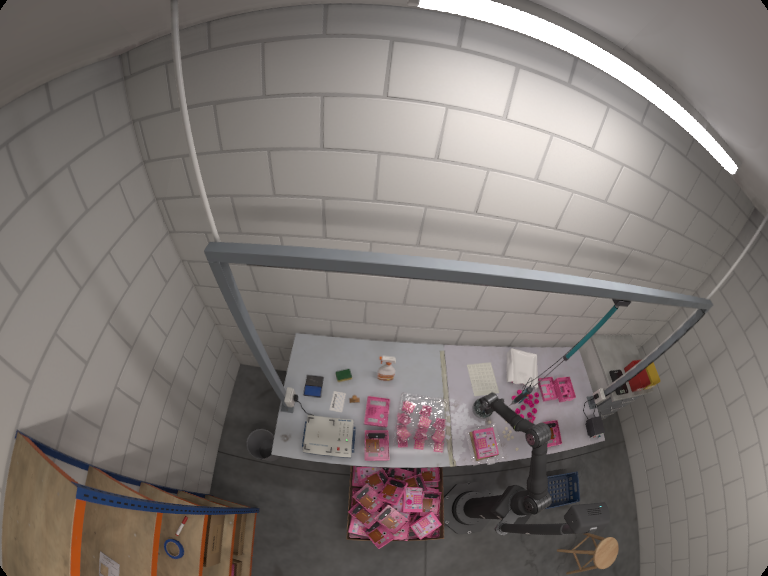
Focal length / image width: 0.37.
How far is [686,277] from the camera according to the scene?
1.40 meters

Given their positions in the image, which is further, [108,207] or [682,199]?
[682,199]

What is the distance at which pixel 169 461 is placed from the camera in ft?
3.94

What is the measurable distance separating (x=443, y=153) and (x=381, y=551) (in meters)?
2.56

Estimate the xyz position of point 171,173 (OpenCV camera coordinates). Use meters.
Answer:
(-1.020, -0.549, 1.029)

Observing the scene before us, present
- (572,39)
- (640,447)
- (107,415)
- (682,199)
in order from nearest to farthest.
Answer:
(572,39)
(107,415)
(682,199)
(640,447)

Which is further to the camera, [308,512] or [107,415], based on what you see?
[308,512]

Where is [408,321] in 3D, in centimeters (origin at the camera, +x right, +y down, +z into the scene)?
(15.7, 21.5, 182.1)

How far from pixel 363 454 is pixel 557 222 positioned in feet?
5.26

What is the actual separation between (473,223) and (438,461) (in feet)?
4.30

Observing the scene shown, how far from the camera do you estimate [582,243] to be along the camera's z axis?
128.3 cm

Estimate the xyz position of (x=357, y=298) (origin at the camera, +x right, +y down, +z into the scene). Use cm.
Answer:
(-15.5, 6.1, 166.4)

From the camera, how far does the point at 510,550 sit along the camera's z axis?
1475 mm

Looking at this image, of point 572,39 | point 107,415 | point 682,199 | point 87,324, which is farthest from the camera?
point 682,199

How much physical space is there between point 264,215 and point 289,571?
2460mm

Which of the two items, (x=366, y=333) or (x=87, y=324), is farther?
(x=366, y=333)

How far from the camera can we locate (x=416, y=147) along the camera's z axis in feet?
3.27

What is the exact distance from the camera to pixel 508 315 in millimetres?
1759

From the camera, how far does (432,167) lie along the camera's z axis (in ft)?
3.47

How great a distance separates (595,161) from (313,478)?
2712mm

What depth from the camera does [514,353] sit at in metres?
1.89

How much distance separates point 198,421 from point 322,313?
127.9cm

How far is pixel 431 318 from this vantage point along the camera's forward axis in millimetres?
1792
